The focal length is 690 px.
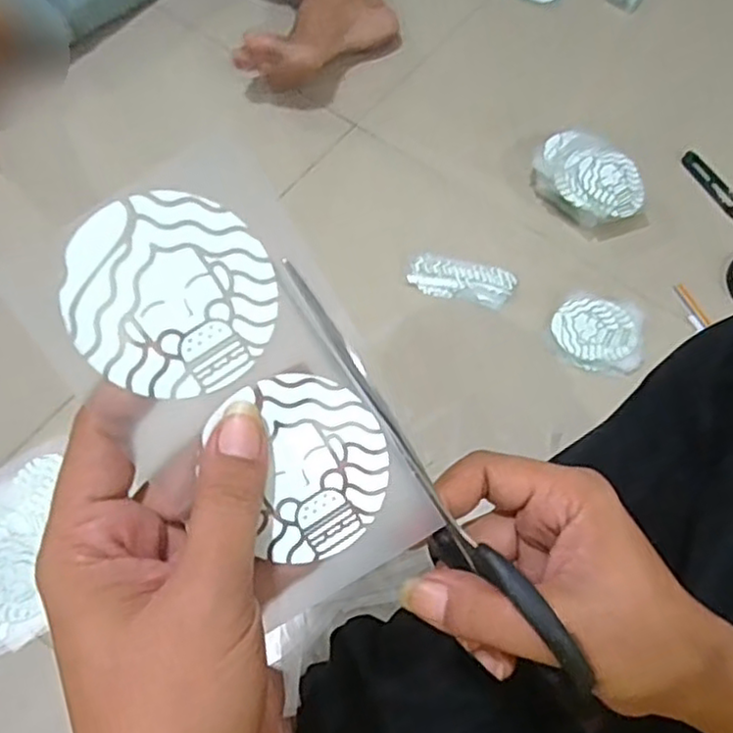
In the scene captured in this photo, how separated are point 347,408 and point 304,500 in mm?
37

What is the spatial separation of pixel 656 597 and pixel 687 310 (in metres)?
0.546

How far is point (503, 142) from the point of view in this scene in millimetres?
825

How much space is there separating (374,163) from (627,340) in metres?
0.344

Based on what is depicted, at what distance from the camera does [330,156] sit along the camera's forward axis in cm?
79.4

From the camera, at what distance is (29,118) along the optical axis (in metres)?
0.788

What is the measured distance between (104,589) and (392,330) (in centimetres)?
49.6

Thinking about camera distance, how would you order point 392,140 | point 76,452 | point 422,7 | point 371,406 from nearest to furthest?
point 76,452, point 371,406, point 392,140, point 422,7

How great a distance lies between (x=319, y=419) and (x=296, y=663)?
0.314 metres

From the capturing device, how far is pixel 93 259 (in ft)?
0.747

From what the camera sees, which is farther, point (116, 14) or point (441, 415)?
point (116, 14)

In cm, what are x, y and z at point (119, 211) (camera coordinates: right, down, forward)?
(-7.9, -4.9, 23.0)

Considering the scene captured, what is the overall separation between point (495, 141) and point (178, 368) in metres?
0.670

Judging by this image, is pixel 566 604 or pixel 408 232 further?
pixel 408 232

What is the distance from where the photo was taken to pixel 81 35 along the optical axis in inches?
32.36

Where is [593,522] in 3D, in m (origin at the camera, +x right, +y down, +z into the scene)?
(0.094, 0.065, 0.276)

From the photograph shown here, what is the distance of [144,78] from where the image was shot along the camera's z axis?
2.702ft

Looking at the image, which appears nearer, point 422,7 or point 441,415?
point 441,415

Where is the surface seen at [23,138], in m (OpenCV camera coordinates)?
(-0.364, -0.241, 0.776)

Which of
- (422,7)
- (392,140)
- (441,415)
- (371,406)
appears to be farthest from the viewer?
(422,7)

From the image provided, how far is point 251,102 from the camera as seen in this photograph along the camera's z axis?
2.705ft

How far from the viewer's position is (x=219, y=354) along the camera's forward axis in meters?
0.247

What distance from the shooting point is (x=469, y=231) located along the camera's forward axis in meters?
0.758
